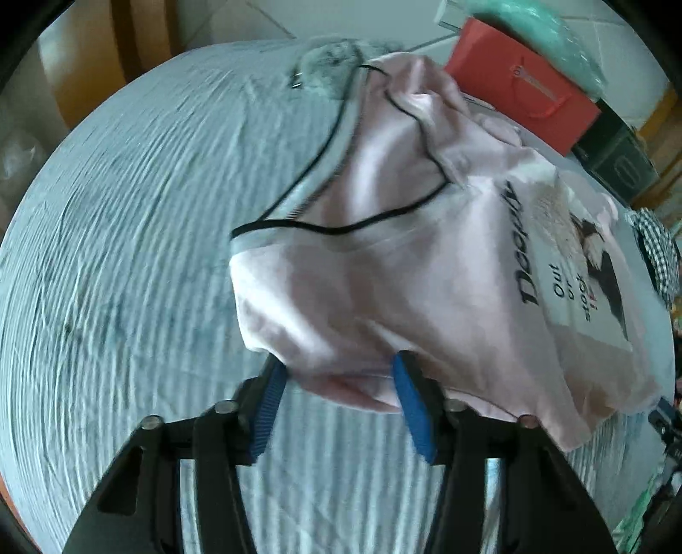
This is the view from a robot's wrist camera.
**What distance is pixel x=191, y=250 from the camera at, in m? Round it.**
0.15 meters

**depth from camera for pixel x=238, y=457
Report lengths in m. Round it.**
0.06 meters

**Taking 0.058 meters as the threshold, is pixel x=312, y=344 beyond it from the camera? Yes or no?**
Yes

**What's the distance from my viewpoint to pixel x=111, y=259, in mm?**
143 millimeters

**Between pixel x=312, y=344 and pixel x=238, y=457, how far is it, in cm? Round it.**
6 centimeters

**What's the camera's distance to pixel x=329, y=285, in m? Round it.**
0.13 meters

